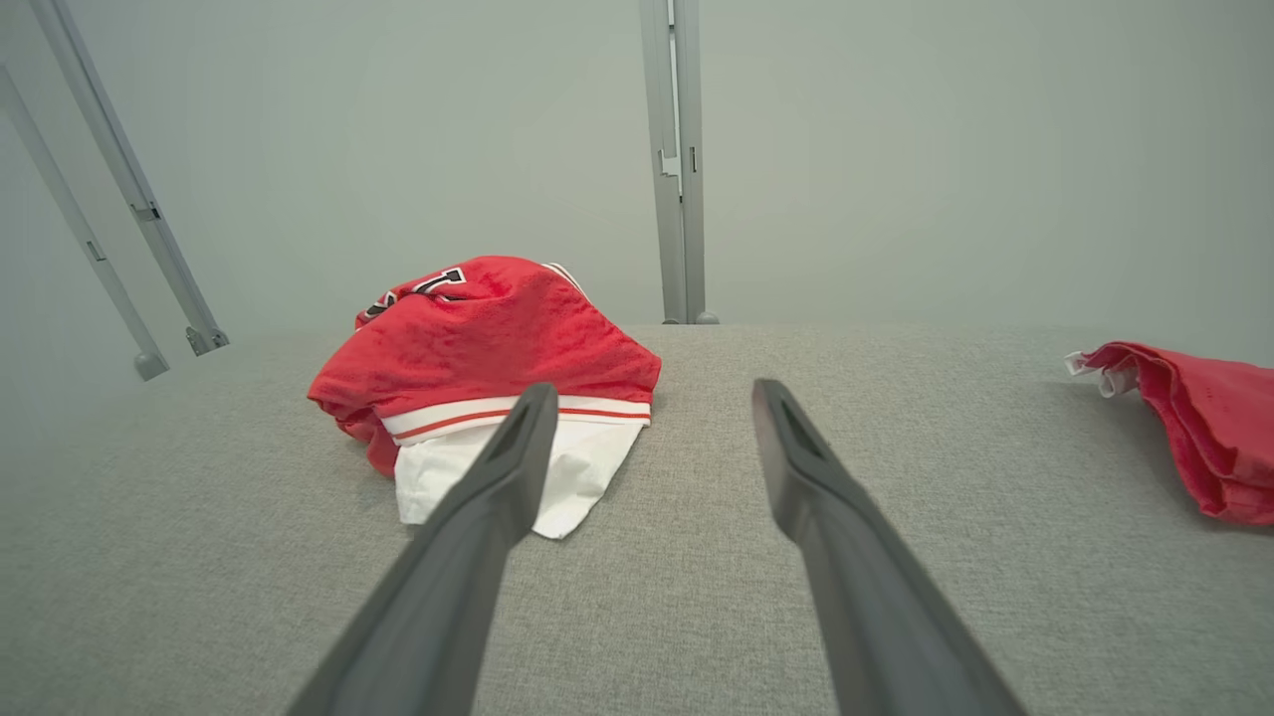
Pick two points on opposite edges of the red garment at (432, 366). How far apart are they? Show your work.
True size ≈ 18.2 cm
Opposite edges: (309, 392), (619, 329)
Apparent size = sqrt((619 - 309)^2 + (392 - 329)^2) = 316 px
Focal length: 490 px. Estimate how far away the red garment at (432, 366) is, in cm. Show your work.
Distance = focal length * true size / apparent size = 490 * 18.2 / 316 = 28.2 cm
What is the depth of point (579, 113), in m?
0.715
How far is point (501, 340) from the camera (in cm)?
29.0
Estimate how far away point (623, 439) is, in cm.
30.9
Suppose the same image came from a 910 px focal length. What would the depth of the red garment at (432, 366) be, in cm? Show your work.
Distance = focal length * true size / apparent size = 910 * 18.2 / 316 = 52.4 cm
